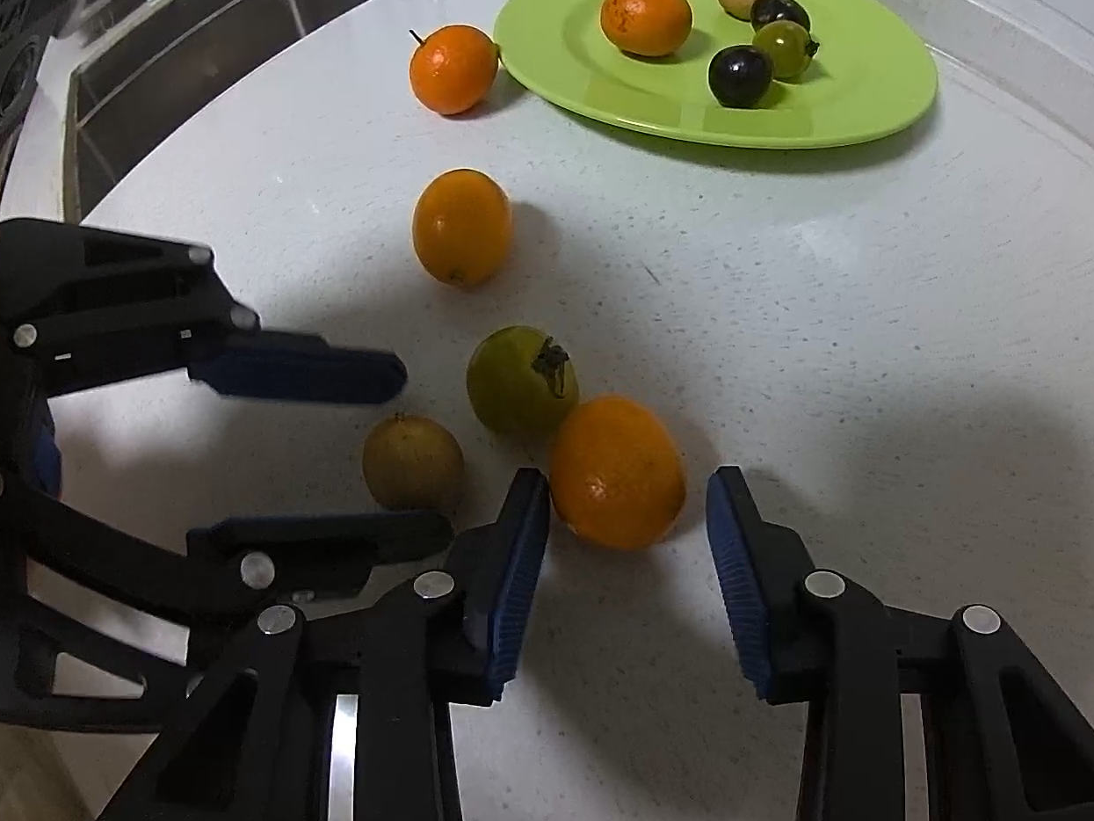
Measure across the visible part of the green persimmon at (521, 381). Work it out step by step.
Physical size: about 2.7 cm
Endpoints: (487, 428), (553, 340)
Size in the image = sqrt((553 - 487)^2 + (428 - 340)^2) = 110 px
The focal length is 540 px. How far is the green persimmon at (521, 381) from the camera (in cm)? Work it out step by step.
Distance from the camera = focal length * physical size / size in the image = 540 * 2.7 / 110 = 13.3 cm
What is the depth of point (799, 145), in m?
0.175
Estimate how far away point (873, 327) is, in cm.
15.7
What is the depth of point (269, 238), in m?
0.182
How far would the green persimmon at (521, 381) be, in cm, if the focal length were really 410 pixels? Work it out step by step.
Distance from the camera = focal length * physical size / size in the image = 410 * 2.7 / 110 = 10.1 cm
